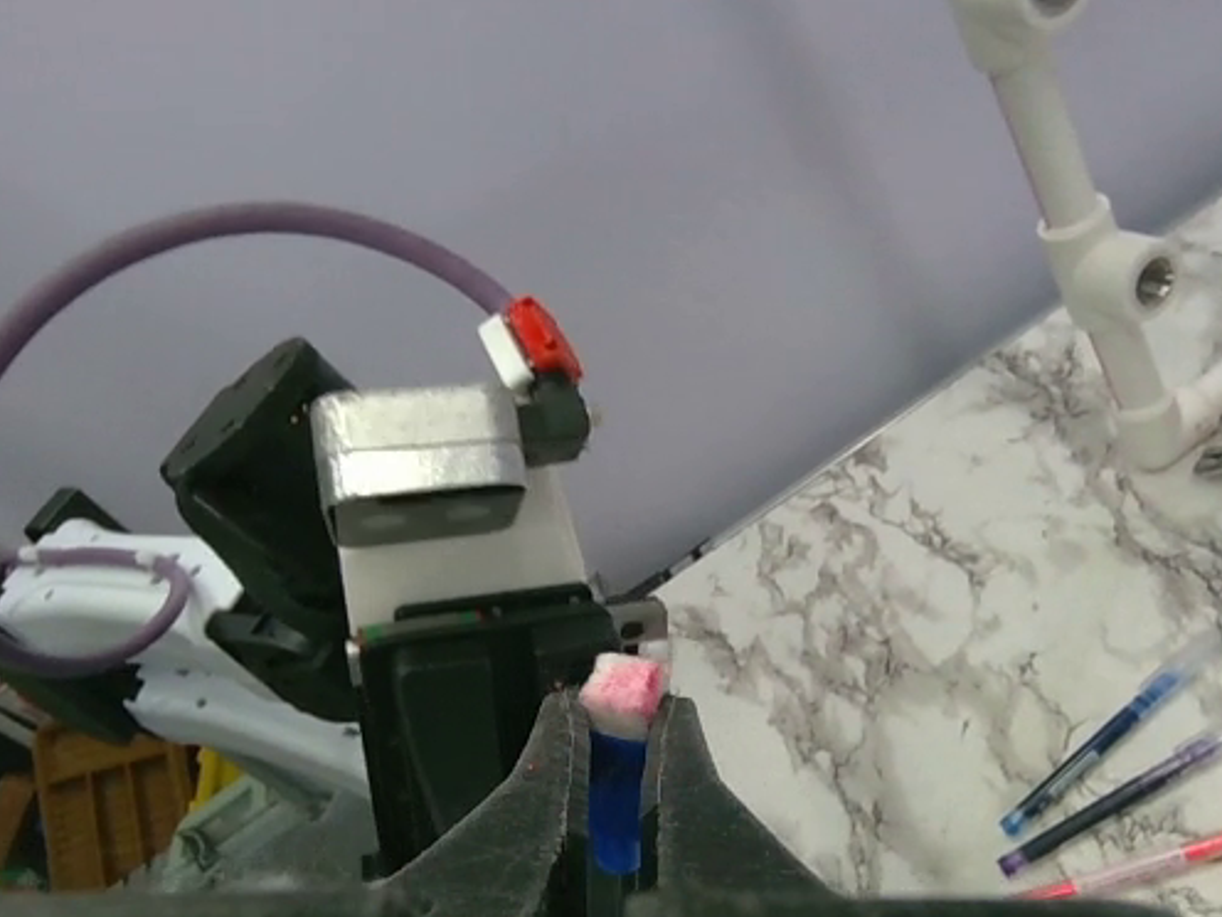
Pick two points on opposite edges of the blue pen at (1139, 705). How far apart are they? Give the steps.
Real size ≈ 14.5 cm
Edges: (1003, 828), (1218, 636)
Apparent size = √((1218 − 1003)² + (828 − 636)²) = 288 px
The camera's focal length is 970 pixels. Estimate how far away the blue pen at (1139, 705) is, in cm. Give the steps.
Distance = focal length × real size / apparent size = 970 × 14.5 / 288 = 48.8 cm
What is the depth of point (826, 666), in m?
0.608
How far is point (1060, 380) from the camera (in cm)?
65.4
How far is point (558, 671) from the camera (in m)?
0.225
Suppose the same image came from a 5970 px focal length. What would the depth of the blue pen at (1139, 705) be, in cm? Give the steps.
Distance = focal length × real size / apparent size = 5970 × 14.5 / 288 = 300.6 cm
